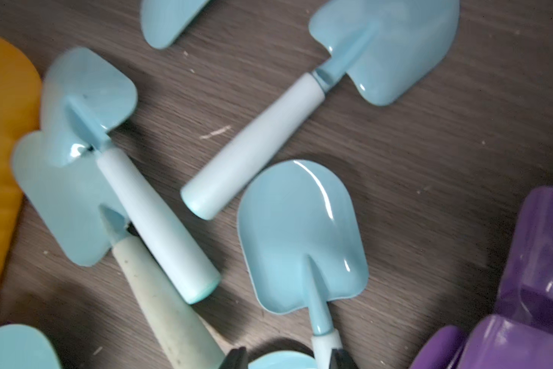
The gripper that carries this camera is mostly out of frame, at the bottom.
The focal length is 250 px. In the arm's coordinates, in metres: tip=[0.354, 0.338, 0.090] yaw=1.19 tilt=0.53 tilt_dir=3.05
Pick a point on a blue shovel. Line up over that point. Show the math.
Blue shovel: at (297, 220)
Where the gripper would land: (310, 310)
Gap right in the image ~ -0.008 m
Gap up in the image ~ 0.051 m
Image right, in the arm's axes = (cos(yaw), sin(yaw)) = (cos(1.19), sin(1.19)) = (0.372, 0.928)
Image up, in the arm's axes = (-sin(yaw), cos(yaw)) = (-0.928, 0.372)
Move = gap right * image right + gap up * image up = -0.008 * (0.372, 0.928) + 0.051 * (-0.928, 0.372) = (-0.050, 0.012) m
New position = tip + move = (0.354, 0.338) + (-0.050, 0.012) = (0.304, 0.350) m
Length of the move = sqrt((-0.050)**2 + 0.012**2) = 0.051 m
Lined up to begin with (within 0.02 m)? 0.051 >= 0.02, so no
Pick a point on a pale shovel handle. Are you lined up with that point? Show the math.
Pale shovel handle: at (193, 353)
Where the gripper would land: (310, 310)
Gap right in the image ~ -0.063 m
Gap up in the image ~ -0.020 m
Image right, in the arm's axes = (cos(yaw), sin(yaw)) = (cos(1.19), sin(1.19)) = (0.372, 0.928)
Image up, in the arm's axes = (-sin(yaw), cos(yaw)) = (-0.928, 0.372)
Move = gap right * image right + gap up * image up = -0.063 * (0.372, 0.928) + (-0.020) * (-0.928, 0.372) = (-0.005, -0.066) m
New position = tip + move = (0.354, 0.338) + (-0.005, -0.066) = (0.349, 0.272) m
Length of the move = sqrt((-0.005)**2 + (-0.066)**2) = 0.066 m
Lined up (within 0.02 m)? 0.066 >= 0.02, so no
